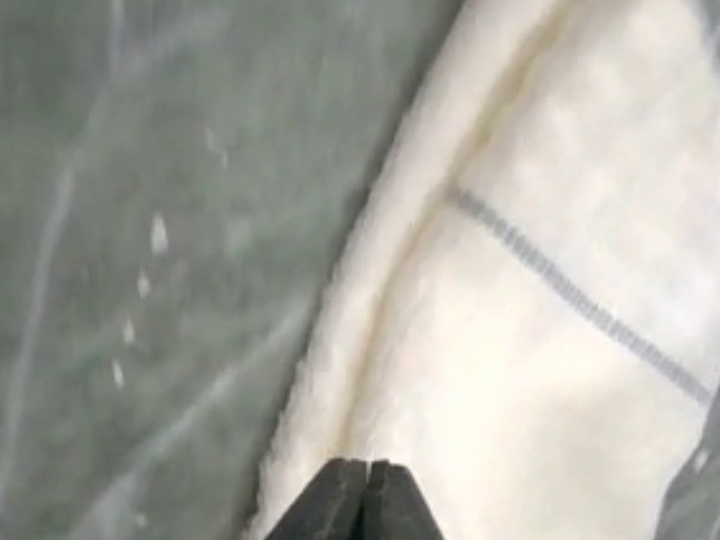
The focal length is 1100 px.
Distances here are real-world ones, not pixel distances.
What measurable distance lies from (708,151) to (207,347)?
0.533ft

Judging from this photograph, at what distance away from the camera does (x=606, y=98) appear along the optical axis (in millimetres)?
273

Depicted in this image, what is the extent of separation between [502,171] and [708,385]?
0.450ft

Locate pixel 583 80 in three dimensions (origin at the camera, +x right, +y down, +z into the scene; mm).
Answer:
(55, -45, 267)

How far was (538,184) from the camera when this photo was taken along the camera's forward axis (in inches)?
10.49

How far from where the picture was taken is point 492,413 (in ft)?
0.928

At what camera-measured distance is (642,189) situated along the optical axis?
302 mm

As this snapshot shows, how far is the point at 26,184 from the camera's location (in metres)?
0.214

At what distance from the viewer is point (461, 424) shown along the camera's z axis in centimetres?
27.5

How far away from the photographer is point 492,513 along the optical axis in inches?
11.54

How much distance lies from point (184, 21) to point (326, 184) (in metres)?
0.051

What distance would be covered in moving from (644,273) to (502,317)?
0.062m

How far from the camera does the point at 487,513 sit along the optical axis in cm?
29.2

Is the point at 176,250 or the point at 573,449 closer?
the point at 176,250

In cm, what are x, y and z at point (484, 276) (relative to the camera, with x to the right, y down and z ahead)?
(3.0, 0.2, 26.4)

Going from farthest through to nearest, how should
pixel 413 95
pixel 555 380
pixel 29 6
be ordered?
pixel 555 380 → pixel 413 95 → pixel 29 6

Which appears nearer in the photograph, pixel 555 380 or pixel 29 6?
pixel 29 6

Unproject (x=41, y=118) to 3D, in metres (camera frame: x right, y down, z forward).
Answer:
(-0.060, -0.028, 0.214)

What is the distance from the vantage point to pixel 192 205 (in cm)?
23.7

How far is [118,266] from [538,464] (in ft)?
0.444

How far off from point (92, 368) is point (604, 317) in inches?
5.74

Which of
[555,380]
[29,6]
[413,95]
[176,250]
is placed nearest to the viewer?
[29,6]

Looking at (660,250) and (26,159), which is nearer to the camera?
(26,159)
